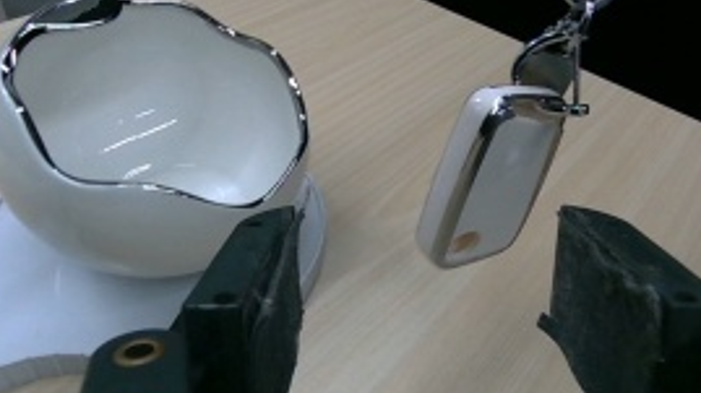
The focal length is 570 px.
What's farther from the viewpoint: the bowl or the white key fob?
Answer:
The bowl
how big is the white key fob lengthwise
No need to be exact.
Answer:
6 centimetres
how far away is the bowl @ (147, 136) from the white key fob @ (499, 149)
No need to be exact.
Answer:
20 centimetres
